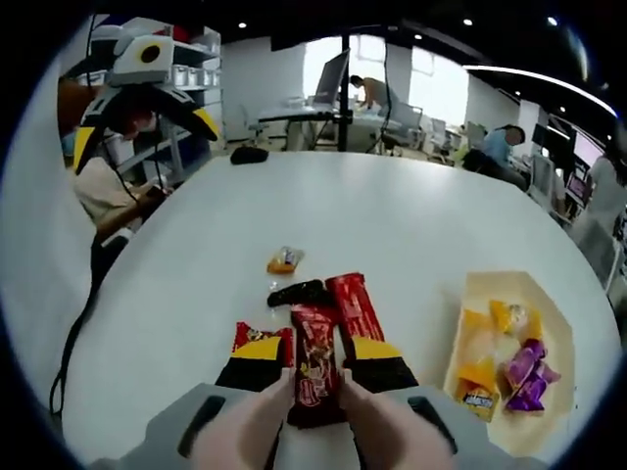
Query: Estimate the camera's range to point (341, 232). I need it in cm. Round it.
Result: 25 cm
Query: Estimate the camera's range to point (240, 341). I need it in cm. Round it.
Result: 13 cm
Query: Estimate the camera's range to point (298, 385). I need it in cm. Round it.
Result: 11 cm
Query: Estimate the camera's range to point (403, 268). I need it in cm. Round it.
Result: 20 cm
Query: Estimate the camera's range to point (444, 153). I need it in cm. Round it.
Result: 337 cm
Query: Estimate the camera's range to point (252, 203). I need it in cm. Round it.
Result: 30 cm
